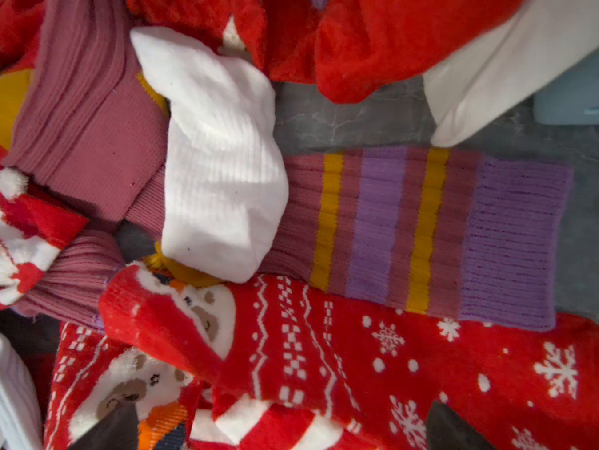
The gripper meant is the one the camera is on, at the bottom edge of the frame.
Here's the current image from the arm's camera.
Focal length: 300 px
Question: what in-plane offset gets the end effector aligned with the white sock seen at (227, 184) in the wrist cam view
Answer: 27 mm left and 50 mm up, then it's aligned.

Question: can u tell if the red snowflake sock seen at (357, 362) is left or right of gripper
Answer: For the red snowflake sock seen at (357, 362), it's right.

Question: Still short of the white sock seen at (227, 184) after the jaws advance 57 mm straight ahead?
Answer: Yes

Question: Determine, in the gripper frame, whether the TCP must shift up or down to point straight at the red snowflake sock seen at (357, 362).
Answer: In the gripper's own frame, pointing straight at the red snowflake sock seen at (357, 362) requires the gripper to move down.

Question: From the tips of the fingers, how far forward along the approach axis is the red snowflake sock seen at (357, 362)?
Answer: 47 mm forward.

